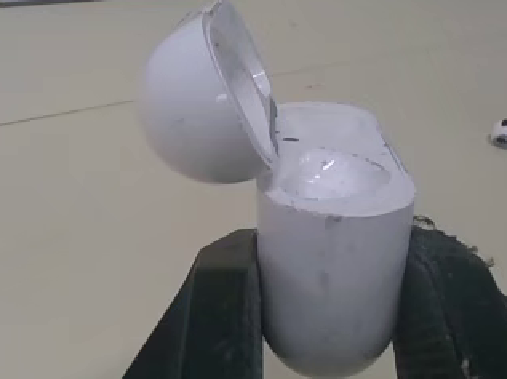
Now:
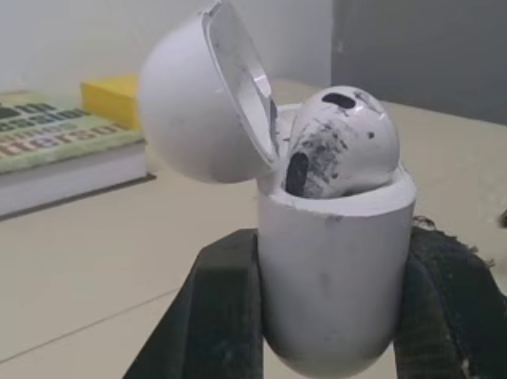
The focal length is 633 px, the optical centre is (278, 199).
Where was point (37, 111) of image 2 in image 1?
out of view
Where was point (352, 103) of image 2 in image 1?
moved
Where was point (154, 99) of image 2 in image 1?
moved
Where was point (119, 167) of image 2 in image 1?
out of view
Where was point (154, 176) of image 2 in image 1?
out of view
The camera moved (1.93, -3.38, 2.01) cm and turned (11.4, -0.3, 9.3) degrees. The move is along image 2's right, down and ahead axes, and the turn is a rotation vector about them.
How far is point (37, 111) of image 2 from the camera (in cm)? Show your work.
In image 1: out of view, so can't triangulate
Depth by eye ≈ 58.0 cm
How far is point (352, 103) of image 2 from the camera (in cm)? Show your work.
In image 1: it moved, so can't triangulate
Depth by eye ≈ 7.9 cm
